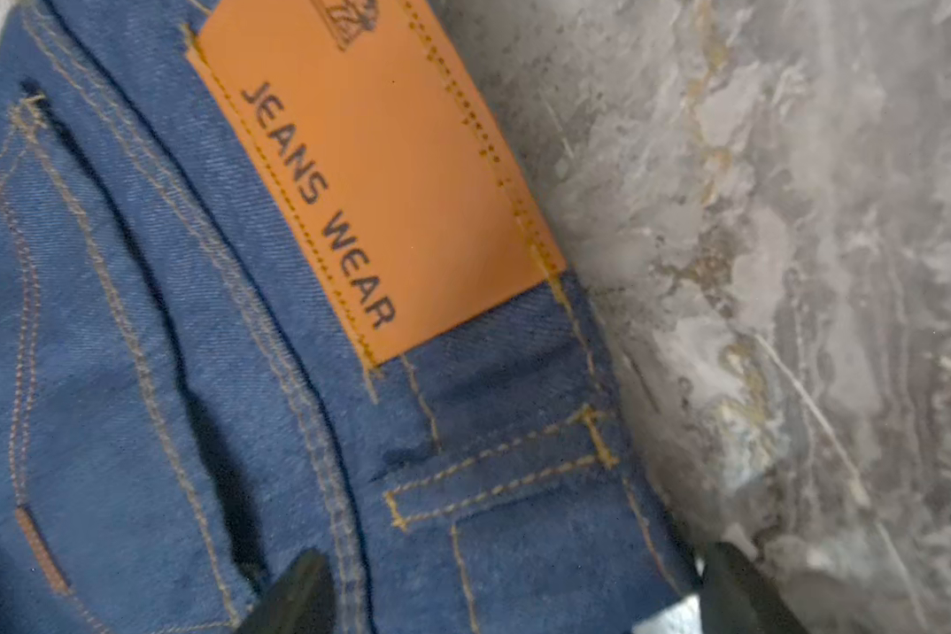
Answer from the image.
Need to know: does aligning with the dark navy jeans at (82, 414) require a leftward move of the jaws? (yes/no)
yes
How far forward, along the gripper's axis, is the dark navy jeans at (82, 414) from the tips of the jaws? I need it in cm. Round it. Digits only.
7
